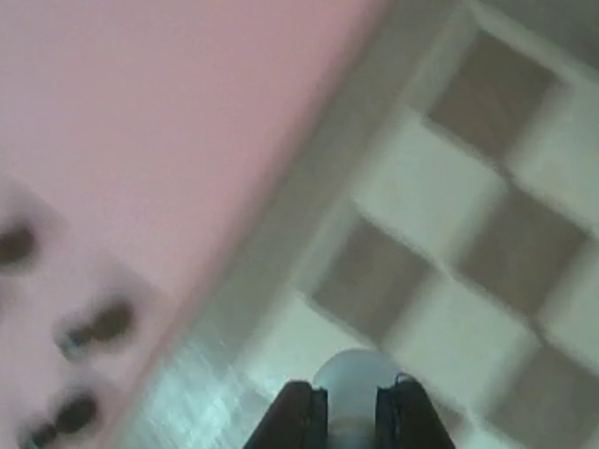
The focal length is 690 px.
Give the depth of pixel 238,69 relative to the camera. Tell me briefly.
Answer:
Roughly 8.7 inches.
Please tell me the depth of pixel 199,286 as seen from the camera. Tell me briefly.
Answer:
Close to 8.9 inches.
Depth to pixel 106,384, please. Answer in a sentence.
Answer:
The depth is 9.6 inches.
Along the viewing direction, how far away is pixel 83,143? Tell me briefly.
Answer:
9.4 inches.
